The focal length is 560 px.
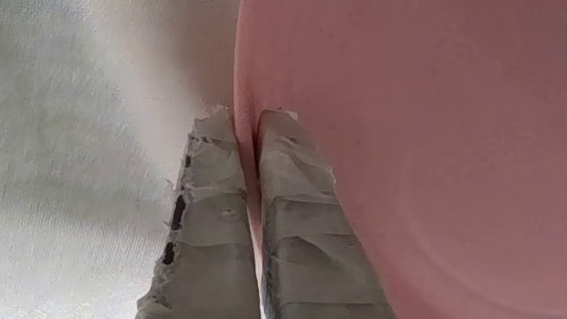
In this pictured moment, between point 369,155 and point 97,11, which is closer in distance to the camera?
point 97,11

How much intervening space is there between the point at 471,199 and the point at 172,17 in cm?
11.9

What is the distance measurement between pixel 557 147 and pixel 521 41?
0.039 m

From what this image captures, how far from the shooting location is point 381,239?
192mm

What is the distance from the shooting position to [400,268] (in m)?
0.196

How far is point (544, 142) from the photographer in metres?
0.203

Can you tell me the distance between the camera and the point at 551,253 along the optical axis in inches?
8.13

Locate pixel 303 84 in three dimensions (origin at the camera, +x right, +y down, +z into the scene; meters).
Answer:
(0.005, -0.022, 0.169)

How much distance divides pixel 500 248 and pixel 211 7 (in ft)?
0.429

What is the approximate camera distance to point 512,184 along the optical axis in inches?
8.00

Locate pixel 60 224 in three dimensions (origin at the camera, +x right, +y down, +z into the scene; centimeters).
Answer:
(-7.1, 2.1, 17.1)

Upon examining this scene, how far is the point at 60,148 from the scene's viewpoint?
0.158m

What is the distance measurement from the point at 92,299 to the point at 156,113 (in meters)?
0.081

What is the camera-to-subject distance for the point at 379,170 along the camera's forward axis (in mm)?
189

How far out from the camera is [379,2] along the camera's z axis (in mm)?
174

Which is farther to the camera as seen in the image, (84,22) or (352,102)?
(352,102)

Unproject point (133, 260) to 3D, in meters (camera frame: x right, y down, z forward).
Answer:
(-0.052, 0.035, 0.187)

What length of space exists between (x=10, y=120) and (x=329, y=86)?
0.094m

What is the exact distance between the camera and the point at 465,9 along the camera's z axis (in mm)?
184

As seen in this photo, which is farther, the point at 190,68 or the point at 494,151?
the point at 494,151

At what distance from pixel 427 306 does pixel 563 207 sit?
5.8 centimetres
